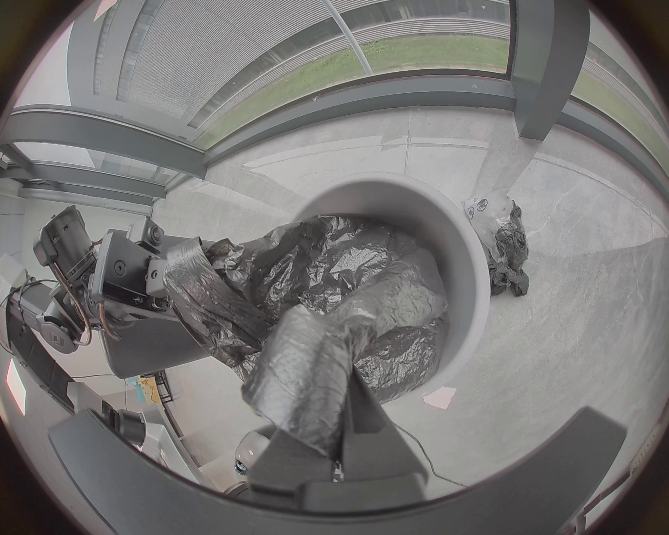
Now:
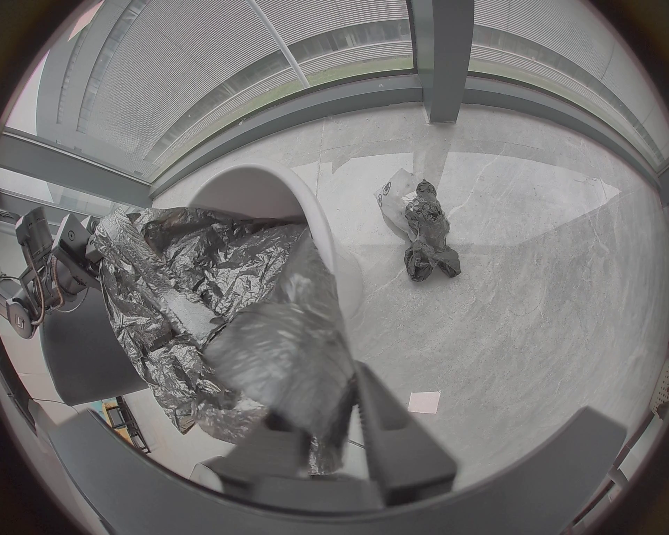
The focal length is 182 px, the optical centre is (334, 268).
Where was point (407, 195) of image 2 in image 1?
[501, 218]
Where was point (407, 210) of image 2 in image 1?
[499, 232]
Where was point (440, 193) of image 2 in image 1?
[523, 215]
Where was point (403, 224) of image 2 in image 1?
[490, 242]
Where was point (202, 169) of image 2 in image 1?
[267, 142]
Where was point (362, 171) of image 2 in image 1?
[451, 175]
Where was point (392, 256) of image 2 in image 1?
hidden
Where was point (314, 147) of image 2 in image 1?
[400, 138]
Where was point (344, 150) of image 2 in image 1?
[433, 148]
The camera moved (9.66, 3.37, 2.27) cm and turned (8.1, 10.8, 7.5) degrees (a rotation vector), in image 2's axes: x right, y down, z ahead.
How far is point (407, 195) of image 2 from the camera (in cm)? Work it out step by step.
Match in image 1: (501, 218)
Lens distortion: too large to triangulate
Estimated depth: about 24.8 cm
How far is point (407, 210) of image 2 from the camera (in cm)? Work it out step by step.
Match in image 1: (499, 232)
Lens distortion: too large to triangulate
Estimated depth: about 25.0 cm
